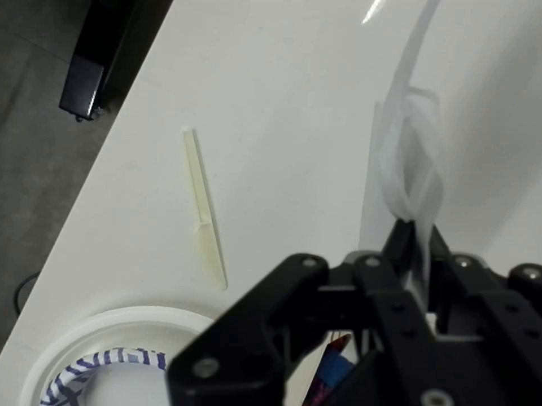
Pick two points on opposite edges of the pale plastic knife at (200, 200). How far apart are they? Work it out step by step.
Physical size ≈ 14.6 cm
Endpoints: (187, 129), (217, 288)
Size in the image = √((217 − 187)² + (288 − 129)²) = 162 px
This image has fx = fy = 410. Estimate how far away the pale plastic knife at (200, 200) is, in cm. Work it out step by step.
Depth = focal length × physical size ÷ size in the image = 410 × 14.6 ÷ 162 = 37.0 cm
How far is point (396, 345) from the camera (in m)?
0.085
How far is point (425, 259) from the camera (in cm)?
14.6
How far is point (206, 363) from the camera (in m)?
0.086
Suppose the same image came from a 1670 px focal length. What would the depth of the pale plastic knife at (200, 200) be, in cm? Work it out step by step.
Depth = focal length × physical size ÷ size in the image = 1670 × 14.6 ÷ 162 = 150.5 cm
